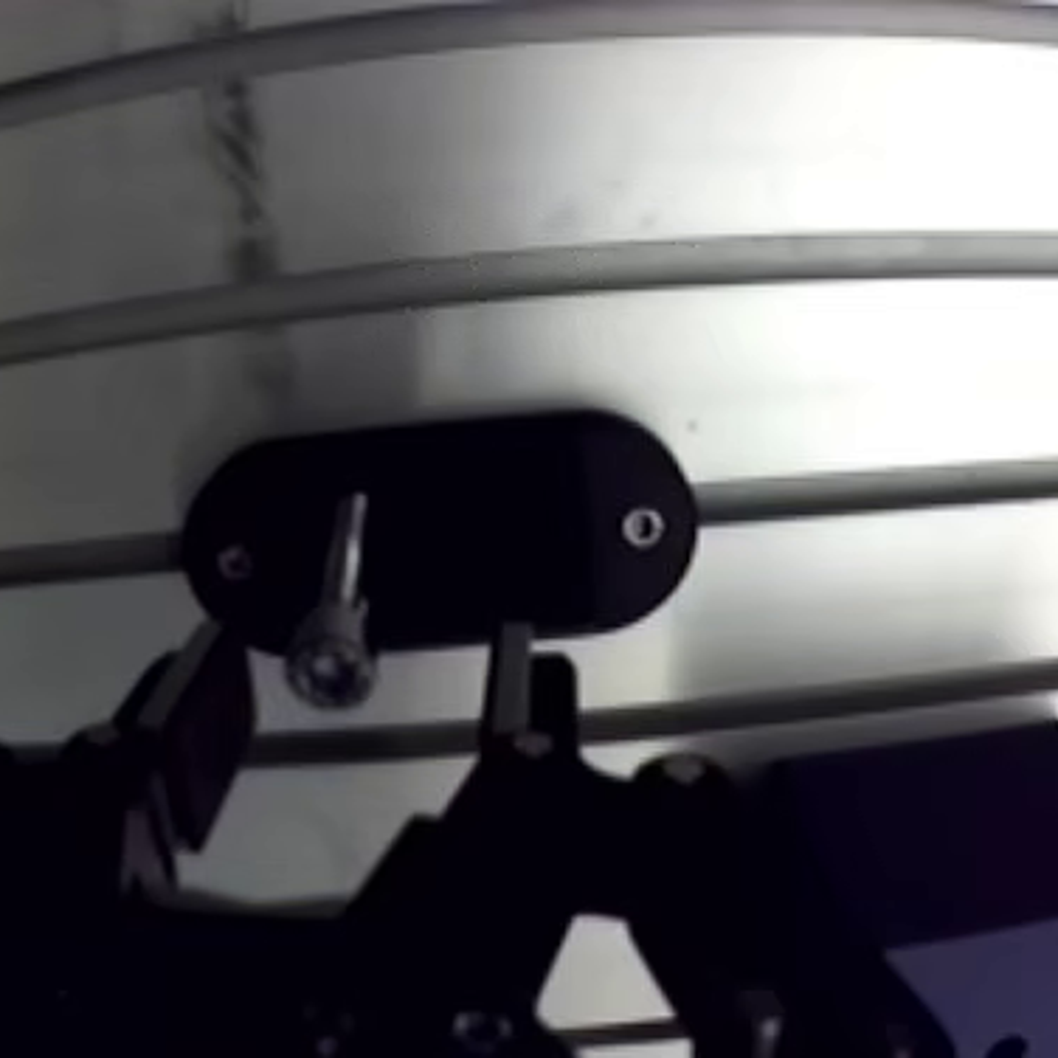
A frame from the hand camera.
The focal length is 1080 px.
max dimension of the black oval plate at (502, 493): 10.5 centimeters
estimated width of the black oval plate at (502, 493): 4.5 centimeters
depth at the black oval plate at (502, 493): 21.1 centimeters
